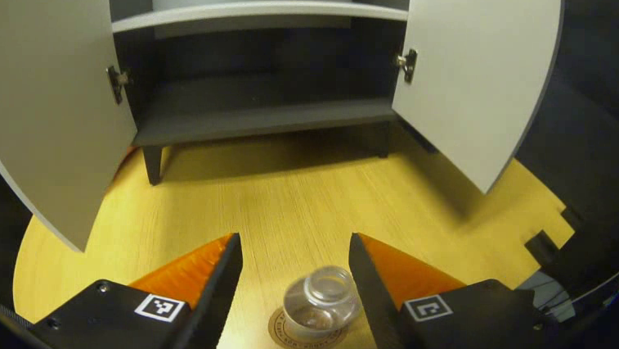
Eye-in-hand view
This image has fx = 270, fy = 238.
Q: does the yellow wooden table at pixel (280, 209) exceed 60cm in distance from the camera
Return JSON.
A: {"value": false}
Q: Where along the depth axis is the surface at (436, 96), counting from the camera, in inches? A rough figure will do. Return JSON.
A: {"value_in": 13}
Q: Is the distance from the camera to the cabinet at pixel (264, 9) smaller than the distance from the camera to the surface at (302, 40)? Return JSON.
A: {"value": true}
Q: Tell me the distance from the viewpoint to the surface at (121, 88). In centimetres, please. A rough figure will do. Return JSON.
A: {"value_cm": 27}
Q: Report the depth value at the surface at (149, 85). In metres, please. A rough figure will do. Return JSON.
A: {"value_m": 0.42}
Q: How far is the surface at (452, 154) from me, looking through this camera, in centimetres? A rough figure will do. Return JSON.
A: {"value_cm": 32}
